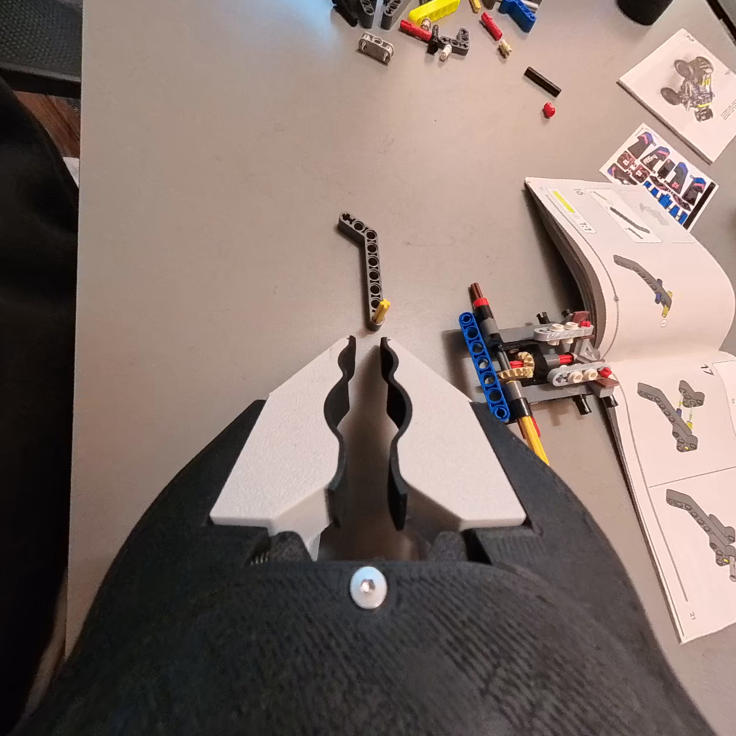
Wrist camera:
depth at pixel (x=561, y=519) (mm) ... 63
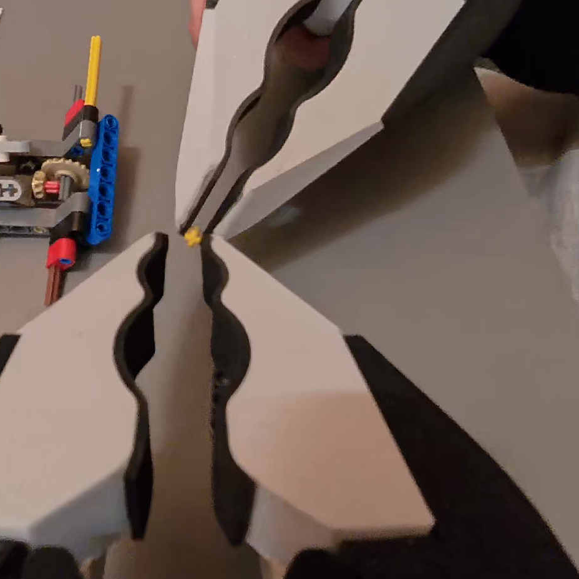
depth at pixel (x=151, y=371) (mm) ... 169
